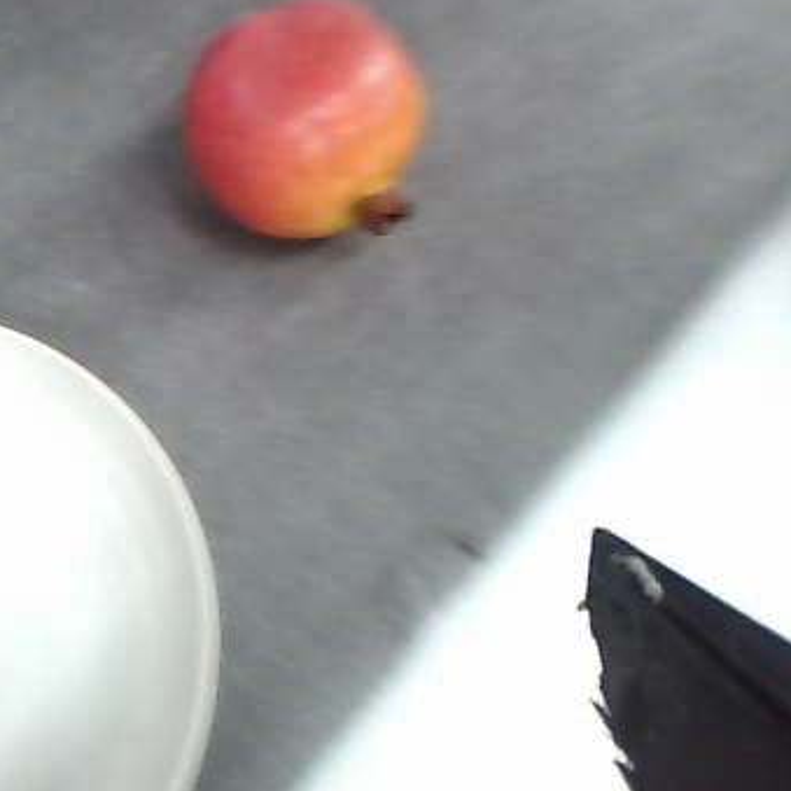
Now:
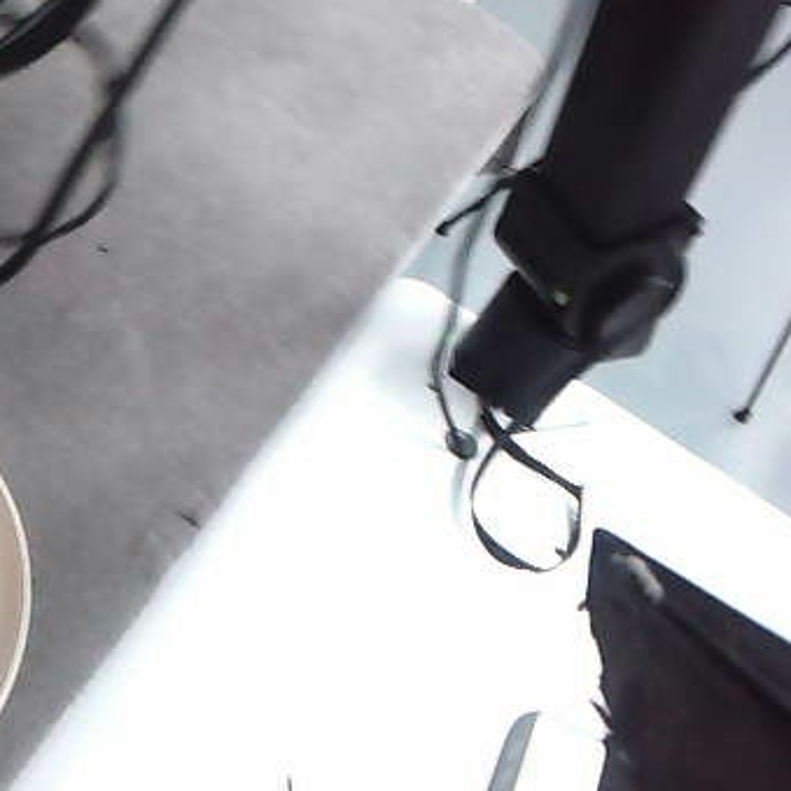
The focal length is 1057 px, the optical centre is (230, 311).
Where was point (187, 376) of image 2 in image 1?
[485, 327]
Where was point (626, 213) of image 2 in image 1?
out of view
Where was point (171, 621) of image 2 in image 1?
[429, 706]
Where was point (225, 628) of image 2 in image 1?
[509, 722]
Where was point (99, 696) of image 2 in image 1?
out of view
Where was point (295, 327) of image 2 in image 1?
[661, 243]
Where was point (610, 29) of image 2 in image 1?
out of view
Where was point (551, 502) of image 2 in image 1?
out of view
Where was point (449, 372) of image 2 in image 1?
out of view
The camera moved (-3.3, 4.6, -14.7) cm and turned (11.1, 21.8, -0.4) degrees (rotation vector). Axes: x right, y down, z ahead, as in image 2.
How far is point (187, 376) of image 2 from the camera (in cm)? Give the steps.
Same point in image 1: (485, 327)
Lens distortion: small
With the camera's turn undone = (485, 327) rotated by (-11.1, -21.8, 0.4) degrees = (76, 536)
Parallax in y = 536 − 376 = 160 px
Pixels from centre = 536 − 311 = 225 px
Depth = (focal length × move down − pixels from centre × move ahead) ÷ parallax = (1057 × 4.6 − 225 × (-14.7)) ÷ 160 = (4862.2 − (-3307.5)) ÷ 160 = 8169.7 ÷ 160 = 51.1 cm
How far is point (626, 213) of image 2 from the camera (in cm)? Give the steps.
Same point in image 1: out of view, so can't triangulate
Estimated depth ≈ 45.2 cm
